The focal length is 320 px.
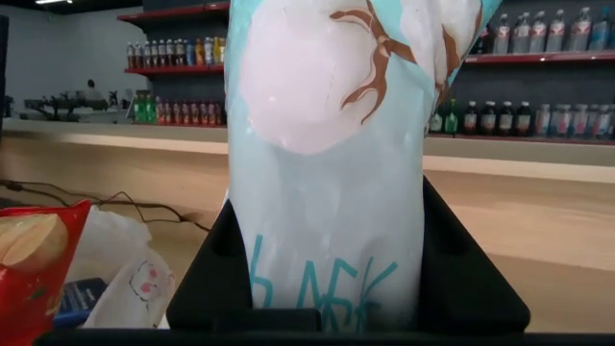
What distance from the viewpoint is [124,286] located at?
0.921 ft

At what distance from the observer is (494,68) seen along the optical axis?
5.663 ft

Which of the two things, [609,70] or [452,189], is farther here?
[609,70]

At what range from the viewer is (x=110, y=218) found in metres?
0.417

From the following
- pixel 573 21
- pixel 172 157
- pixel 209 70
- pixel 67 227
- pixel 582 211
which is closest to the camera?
pixel 67 227

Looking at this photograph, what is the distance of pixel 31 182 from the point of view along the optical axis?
78.4 cm

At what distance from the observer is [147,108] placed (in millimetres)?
2215

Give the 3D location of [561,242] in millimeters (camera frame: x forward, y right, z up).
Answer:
(408, 338, -92)

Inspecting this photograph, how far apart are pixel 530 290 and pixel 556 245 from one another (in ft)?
0.294

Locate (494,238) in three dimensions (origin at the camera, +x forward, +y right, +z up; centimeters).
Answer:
(43.6, 26.5, -9.3)

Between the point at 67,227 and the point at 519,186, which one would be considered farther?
the point at 519,186

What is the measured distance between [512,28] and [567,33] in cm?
22.8

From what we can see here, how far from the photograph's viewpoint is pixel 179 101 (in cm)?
221.0

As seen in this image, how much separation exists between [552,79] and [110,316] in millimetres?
2131

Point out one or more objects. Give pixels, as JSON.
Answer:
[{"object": "pack", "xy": [331, 144]}]

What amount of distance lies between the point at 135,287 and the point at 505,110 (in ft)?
6.078

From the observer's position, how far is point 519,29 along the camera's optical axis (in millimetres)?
1516

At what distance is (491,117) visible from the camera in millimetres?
1625
